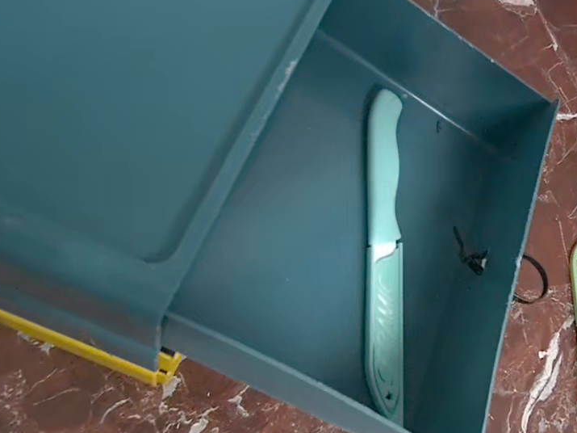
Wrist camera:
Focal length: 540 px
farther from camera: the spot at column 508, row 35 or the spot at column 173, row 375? spot at column 508, row 35
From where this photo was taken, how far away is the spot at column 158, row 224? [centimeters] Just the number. 20.0
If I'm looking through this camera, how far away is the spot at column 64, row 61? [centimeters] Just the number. 21.3
